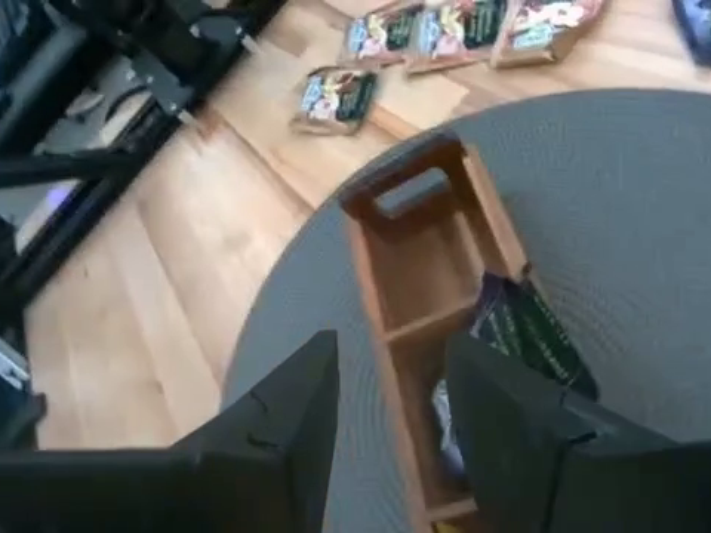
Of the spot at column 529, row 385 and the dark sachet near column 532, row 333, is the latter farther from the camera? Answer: Yes.
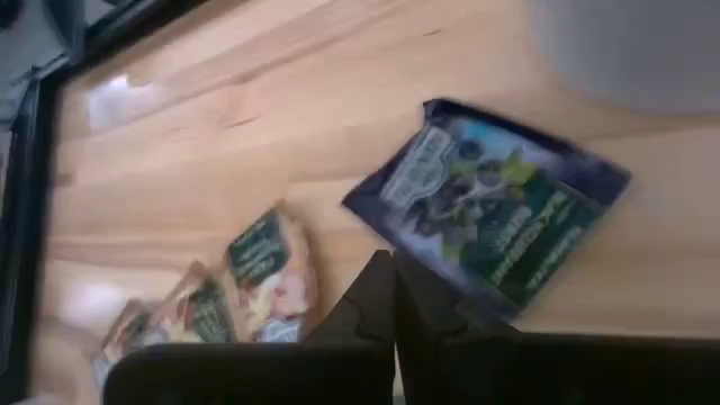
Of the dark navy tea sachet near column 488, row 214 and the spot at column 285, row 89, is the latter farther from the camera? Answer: Yes.
